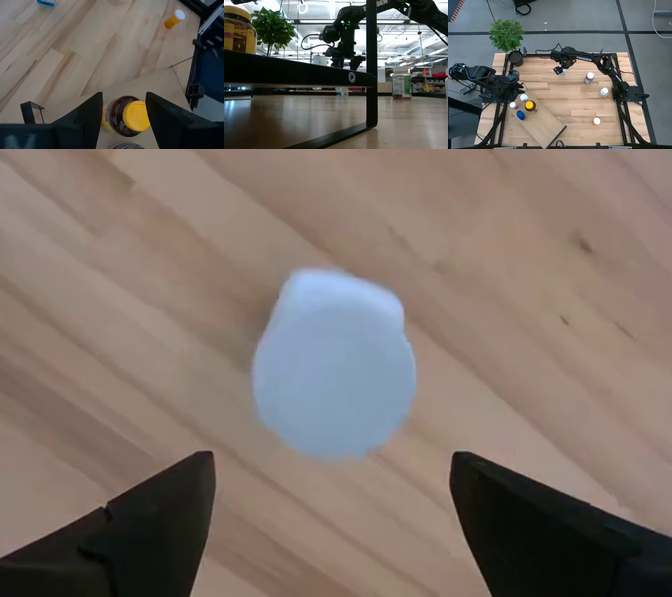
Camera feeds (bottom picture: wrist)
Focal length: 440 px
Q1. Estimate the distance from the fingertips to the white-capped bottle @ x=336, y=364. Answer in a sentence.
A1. From the end effector fingertips to the white-capped bottle @ x=336, y=364 it is 26 mm.

